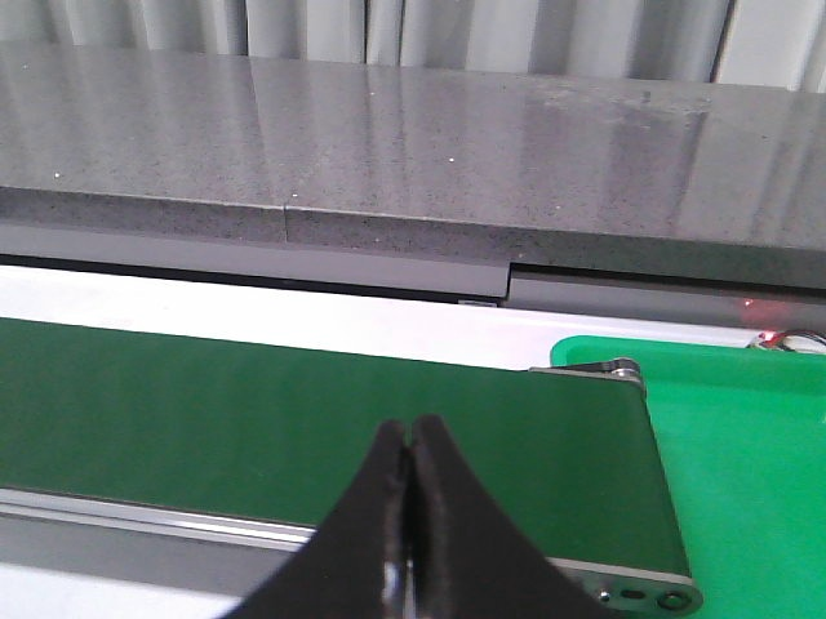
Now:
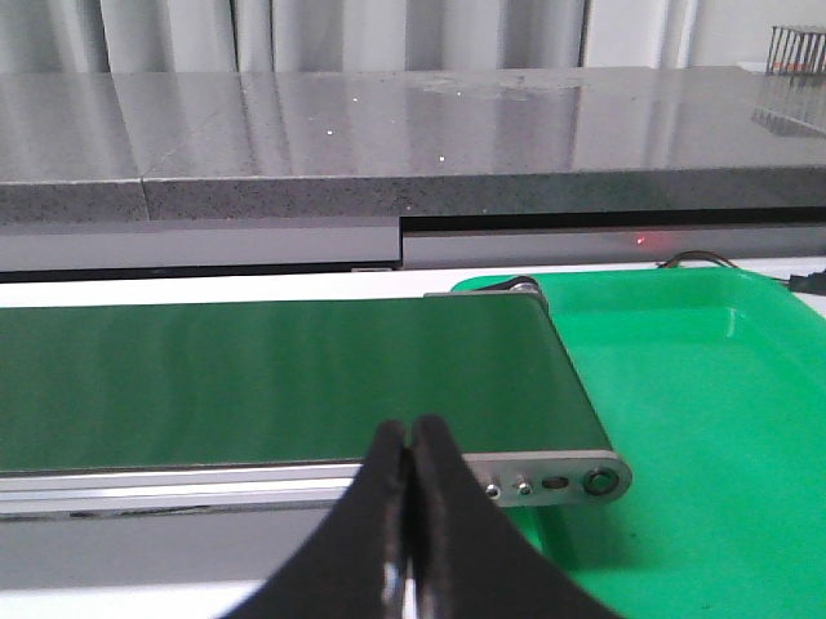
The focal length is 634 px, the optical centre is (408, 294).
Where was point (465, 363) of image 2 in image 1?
[563, 454]
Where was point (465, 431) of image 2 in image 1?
[558, 531]
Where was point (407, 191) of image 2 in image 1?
[521, 240]
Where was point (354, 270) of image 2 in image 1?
[461, 302]
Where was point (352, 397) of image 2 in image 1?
hidden
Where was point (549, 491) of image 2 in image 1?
[626, 600]
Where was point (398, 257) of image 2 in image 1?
[504, 294]
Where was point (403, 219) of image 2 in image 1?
[513, 264]
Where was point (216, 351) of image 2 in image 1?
[346, 407]
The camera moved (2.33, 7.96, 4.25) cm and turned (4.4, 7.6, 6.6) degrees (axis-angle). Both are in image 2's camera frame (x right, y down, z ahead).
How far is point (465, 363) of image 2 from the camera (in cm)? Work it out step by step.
In image 1: (563, 454)
Lens distortion: small
Without the rotation = (563, 454) rotated by (-4.4, -7.6, -6.6) degrees = (499, 488)
Parallax in y = 488 − 363 = 125 px
Pixels from centre = 488 − 294 = 194 px
Depth = (focal length × move down − pixels from centre × move ahead) / parallax = (634 × 7.96 − 194 × 4.25) / 125 = (5046.64 − 824.5) / 125 = 4222.14 / 125 = 33.8 cm
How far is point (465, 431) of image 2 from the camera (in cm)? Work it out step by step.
In image 1: (558, 531)
Lens distortion: small
Without the rotation = (558, 531) rotated by (-4.4, -7.6, -6.6) degrees = (504, 567)
Parallax in y = 567 − 431 = 136 px
Pixels from centre = 567 − 294 = 273 px
Depth = (focal length × move down − pixels from centre × move ahead) / parallax = (634 × 7.96 − 273 × 4.25) / 136 = (5046.64 − 1160.25) / 136 = 3886.39 / 136 = 28.6 cm
